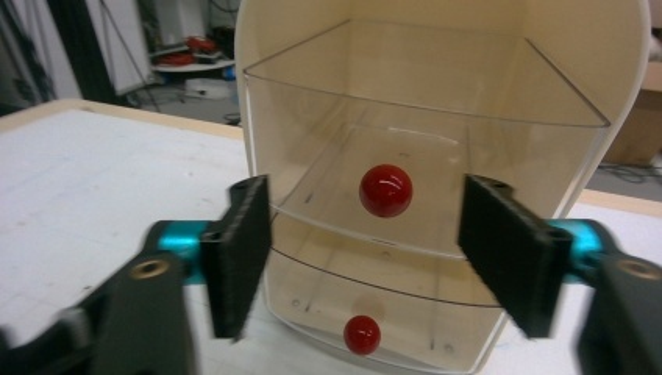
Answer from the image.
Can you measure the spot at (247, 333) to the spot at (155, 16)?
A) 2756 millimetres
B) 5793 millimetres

A

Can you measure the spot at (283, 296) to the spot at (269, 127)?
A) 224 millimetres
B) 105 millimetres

B

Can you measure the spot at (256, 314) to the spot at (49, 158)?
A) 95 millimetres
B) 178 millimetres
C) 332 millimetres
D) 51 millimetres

C

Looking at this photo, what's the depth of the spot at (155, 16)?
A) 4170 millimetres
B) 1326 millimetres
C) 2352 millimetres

C

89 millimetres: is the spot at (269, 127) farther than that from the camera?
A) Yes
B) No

A

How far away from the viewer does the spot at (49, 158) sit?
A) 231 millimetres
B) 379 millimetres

B

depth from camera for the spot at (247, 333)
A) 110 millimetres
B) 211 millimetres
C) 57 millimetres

B

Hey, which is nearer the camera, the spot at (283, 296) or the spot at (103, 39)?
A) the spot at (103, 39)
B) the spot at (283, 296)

B

